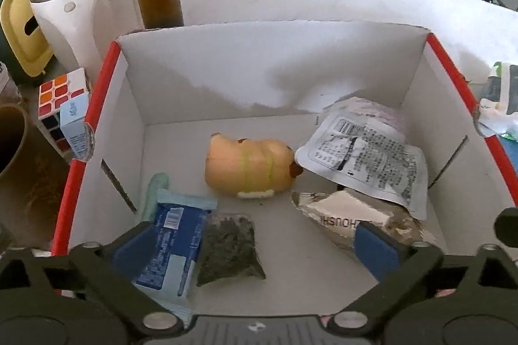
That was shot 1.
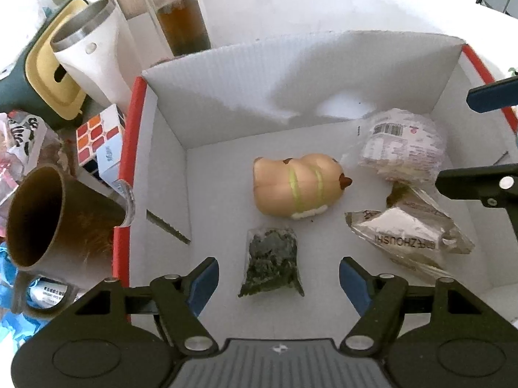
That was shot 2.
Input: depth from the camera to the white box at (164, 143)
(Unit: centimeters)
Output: 21.1 cm.
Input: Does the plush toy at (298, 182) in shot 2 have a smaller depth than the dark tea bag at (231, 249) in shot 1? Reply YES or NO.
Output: YES.
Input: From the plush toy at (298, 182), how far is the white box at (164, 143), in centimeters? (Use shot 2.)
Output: 11.5 cm.
